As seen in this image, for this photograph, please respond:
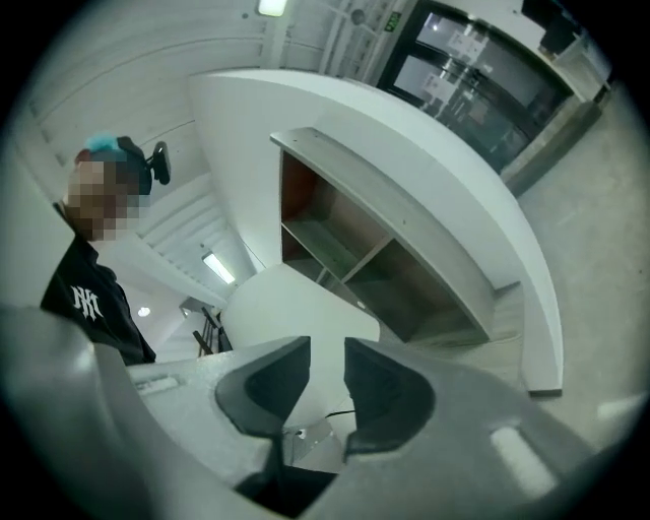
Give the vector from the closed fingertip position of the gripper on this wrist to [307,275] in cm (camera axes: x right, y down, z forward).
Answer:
(-8.7, 2.4, 64.2)

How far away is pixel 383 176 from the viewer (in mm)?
283

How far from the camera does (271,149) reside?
503 mm

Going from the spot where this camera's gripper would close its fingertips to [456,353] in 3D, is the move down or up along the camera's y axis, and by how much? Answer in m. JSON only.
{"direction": "down", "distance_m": 0.140}

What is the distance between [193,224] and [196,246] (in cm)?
44.2

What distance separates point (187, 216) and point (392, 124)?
237.6 cm

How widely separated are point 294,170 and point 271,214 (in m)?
0.593

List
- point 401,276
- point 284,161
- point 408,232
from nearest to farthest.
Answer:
1. point 408,232
2. point 284,161
3. point 401,276

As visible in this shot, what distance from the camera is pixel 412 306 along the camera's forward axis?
45.4 centimetres

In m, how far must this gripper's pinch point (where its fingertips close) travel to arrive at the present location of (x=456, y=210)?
0.322

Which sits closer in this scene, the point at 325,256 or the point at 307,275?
the point at 325,256

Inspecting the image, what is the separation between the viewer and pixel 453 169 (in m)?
0.204

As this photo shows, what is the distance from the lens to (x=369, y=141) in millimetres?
270

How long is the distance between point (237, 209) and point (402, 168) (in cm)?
153.7

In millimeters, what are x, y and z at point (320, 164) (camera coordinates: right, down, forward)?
(-10, -171, 247)

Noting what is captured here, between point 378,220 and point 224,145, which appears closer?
point 378,220

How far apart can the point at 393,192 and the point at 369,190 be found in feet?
0.191

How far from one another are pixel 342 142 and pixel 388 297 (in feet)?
1.448

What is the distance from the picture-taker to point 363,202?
228mm

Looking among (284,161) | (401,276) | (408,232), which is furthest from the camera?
(401,276)

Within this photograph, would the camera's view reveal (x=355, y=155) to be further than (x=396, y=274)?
No

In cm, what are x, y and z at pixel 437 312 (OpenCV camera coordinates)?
(33.0, 15.5, 38.7)

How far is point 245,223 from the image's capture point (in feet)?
4.687

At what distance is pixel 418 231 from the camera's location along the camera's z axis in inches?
9.16

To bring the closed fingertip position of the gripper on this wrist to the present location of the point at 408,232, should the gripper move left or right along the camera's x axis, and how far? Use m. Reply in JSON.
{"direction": "right", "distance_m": 0.137}

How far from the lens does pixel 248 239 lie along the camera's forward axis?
1727mm

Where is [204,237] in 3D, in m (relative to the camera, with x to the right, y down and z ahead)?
(-1.917, -0.364, 2.047)
